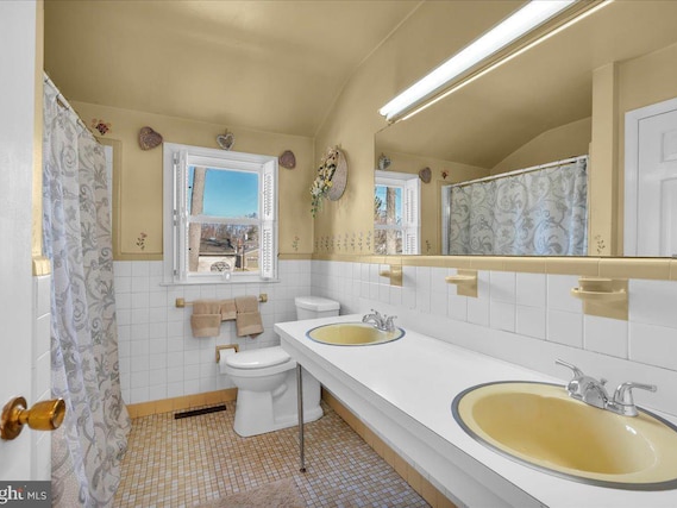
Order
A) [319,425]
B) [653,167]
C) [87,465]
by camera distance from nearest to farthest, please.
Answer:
[653,167], [87,465], [319,425]

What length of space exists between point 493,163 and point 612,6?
56 cm

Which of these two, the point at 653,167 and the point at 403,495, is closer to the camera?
the point at 653,167

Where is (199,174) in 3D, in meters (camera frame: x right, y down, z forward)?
(-1.09, -0.63, 2.73)

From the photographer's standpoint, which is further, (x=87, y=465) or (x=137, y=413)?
(x=137, y=413)

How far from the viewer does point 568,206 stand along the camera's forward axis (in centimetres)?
111

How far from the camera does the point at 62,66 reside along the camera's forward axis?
2.12m

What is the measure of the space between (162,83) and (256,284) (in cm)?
156

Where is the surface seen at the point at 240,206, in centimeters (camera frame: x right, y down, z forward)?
(-80, -39, 285)

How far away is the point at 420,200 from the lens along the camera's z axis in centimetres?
174

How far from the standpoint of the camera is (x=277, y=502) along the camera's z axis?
1621mm

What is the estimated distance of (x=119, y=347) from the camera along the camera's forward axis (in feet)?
7.96

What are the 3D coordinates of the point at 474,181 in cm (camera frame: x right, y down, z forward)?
(59, -31, 146)

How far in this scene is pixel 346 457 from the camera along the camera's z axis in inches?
77.5

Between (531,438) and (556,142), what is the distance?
3.10ft

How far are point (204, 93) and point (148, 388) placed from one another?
2126 millimetres

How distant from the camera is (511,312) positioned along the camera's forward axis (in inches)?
48.2

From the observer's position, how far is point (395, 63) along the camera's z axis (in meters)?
1.97

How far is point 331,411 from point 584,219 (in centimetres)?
209

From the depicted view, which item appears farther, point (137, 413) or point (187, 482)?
point (137, 413)

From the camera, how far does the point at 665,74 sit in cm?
86

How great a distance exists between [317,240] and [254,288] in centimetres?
66

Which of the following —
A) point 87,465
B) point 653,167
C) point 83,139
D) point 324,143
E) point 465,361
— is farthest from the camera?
point 324,143
